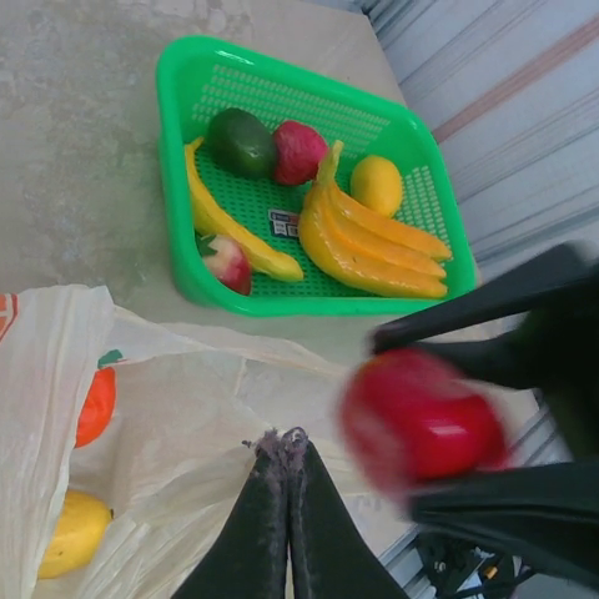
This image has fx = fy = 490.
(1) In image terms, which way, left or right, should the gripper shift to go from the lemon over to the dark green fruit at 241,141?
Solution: Left
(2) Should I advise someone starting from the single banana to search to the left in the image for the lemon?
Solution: No
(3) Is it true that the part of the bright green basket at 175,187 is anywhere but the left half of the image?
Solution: No
